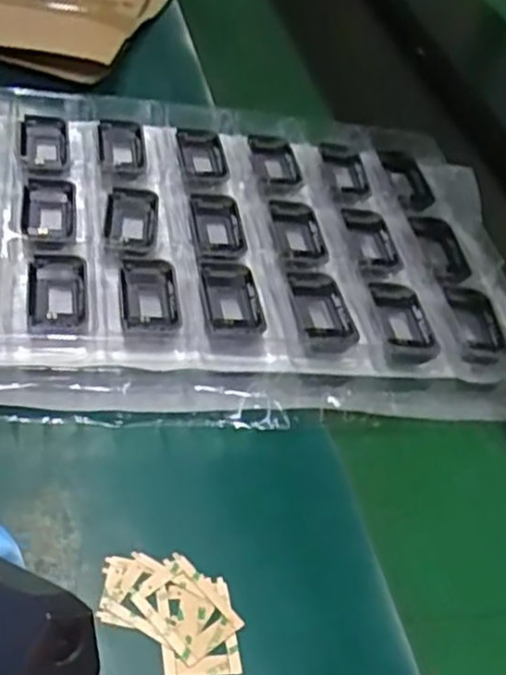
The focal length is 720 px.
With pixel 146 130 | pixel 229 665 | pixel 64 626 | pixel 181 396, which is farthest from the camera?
pixel 146 130

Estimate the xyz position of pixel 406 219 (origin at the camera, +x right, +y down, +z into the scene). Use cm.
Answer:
(12.1, -8.9, 62.0)

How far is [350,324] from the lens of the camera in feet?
1.655

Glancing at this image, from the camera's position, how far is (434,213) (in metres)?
0.628

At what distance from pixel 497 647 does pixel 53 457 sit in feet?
0.971

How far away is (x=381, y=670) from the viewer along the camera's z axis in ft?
1.175

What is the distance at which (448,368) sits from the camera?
1.664ft

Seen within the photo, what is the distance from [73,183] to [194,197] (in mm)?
90

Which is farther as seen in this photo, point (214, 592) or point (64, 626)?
point (214, 592)

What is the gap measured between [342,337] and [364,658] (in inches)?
8.25

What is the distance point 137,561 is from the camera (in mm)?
381

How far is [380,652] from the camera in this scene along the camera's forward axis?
14.43 inches

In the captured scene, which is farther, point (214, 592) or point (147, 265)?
point (147, 265)

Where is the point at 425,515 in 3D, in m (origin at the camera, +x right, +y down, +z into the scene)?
(0.118, 0.123, 0.492)

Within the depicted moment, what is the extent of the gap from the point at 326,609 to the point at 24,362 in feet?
0.760

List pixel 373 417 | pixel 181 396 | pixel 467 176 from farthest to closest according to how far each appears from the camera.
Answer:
pixel 467 176
pixel 373 417
pixel 181 396

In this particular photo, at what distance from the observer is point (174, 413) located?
46.5 cm

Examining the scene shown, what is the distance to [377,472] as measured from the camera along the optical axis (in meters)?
0.492

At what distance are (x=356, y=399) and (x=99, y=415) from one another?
174mm

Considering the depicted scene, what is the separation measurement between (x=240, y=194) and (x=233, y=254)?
0.257 feet

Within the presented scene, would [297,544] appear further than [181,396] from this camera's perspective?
No

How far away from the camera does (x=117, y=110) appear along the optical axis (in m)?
0.630

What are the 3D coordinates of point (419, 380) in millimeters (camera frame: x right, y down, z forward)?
(113, 32, 509)
